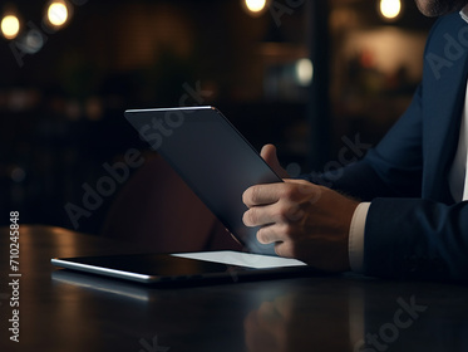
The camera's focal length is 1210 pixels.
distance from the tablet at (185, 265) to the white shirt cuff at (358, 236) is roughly eighteen centimetres
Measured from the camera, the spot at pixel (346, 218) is one hundred twenty-four centimetres away.
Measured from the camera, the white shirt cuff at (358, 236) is one hundred twenty-two centimetres away.
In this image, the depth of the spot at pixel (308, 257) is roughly one hundred twenty-two centimetres.
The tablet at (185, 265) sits one hundred twenty-two centimetres from the camera.
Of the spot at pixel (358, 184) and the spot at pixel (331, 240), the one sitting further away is the spot at pixel (358, 184).
